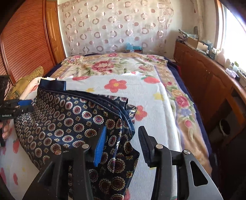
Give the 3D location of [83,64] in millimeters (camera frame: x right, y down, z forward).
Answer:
(-462, -488, 1004)

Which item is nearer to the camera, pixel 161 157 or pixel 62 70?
pixel 161 157

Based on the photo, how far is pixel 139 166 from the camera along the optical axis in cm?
12.5

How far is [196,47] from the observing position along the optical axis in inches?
34.59

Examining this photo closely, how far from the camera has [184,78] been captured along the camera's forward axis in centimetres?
130.5

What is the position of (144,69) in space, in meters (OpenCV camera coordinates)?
(0.205, -0.340, 0.843)

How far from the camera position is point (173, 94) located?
591 mm

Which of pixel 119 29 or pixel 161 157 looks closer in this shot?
pixel 161 157

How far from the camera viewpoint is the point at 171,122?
0.165m

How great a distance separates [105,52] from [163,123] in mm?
1952

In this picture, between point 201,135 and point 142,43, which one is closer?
point 201,135

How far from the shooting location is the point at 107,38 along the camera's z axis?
4.906ft

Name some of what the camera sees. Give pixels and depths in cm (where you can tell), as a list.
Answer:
- floral blanket (107, 64): 93.1 cm
- wooden cabinet (204, 80)
- white flowered sheet (147, 98): 20.8 cm

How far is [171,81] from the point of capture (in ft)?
2.300

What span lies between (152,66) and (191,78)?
754 millimetres

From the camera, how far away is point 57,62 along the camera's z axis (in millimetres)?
1043

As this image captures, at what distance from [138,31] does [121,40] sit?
377 millimetres

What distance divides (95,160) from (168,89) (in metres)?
0.675
